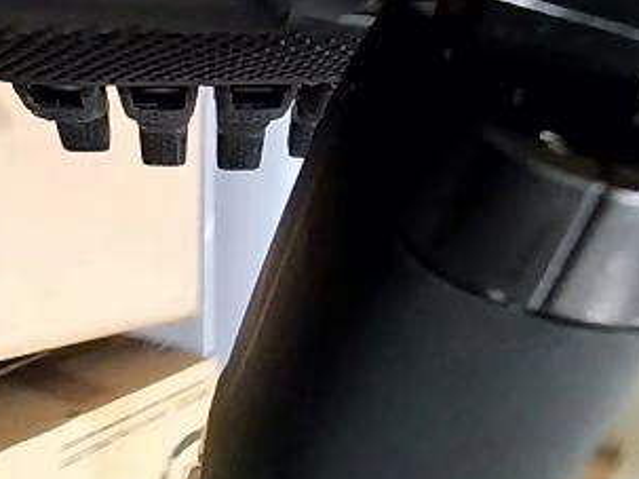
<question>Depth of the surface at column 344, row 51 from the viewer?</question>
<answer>0.088 metres.</answer>
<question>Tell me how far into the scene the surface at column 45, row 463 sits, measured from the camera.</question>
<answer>0.358 metres.</answer>
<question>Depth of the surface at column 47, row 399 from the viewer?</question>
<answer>0.376 metres.</answer>
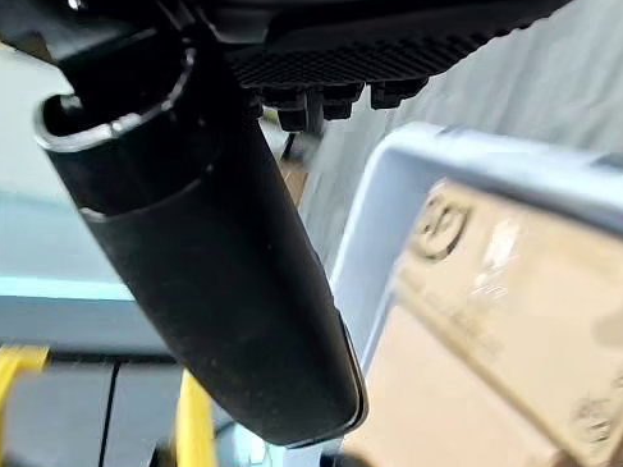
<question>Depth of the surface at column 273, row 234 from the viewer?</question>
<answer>0.065 metres.</answer>
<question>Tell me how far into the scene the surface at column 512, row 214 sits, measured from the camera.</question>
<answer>0.361 metres.</answer>
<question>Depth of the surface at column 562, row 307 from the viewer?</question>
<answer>0.305 metres.</answer>
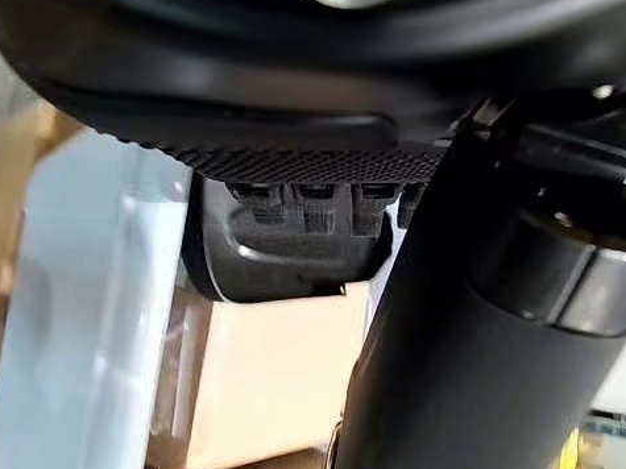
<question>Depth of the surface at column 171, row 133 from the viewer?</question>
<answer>0.070 metres.</answer>
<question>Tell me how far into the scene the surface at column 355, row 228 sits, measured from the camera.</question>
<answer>0.169 metres.</answer>
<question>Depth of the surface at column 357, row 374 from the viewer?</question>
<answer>0.074 metres.</answer>
